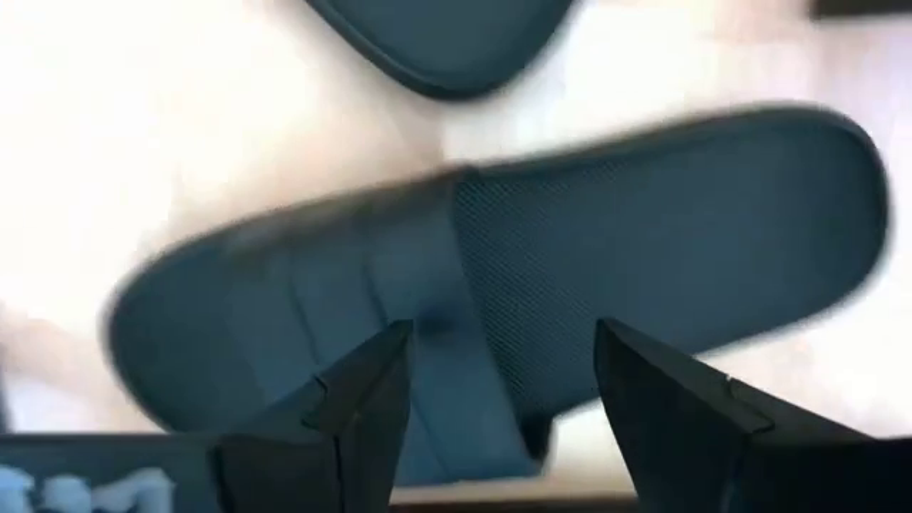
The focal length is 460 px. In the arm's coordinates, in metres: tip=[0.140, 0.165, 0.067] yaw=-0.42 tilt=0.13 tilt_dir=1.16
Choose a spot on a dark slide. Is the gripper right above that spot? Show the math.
Dark slide: at (694, 230)
Where the gripper would land: (484, 258)
Offset right in the image ≈ 0.077 m
Offset up in the image ≈ 0.015 m
Image right, in the arm's axes = (cos(yaw), sin(yaw)) = (cos(-0.42), sin(-0.42)) = (0.913, -0.408)
Image up, in the arm's axes = (-sin(yaw), cos(yaw)) = (0.408, 0.913)
Move = offset right × image right + offset up × image up = 0.077 × (0.913, -0.408) + 0.015 × (0.408, 0.913) = (0.076, -0.018) m
Goal = tip + move = (0.140, 0.165) + (0.076, -0.018) = (0.216, 0.147) m
Length of the move = √(0.076² + (-0.018)²) = 0.078 m
Lined up (within 0.02 m)? 0.078 ≥ 0.02, so no
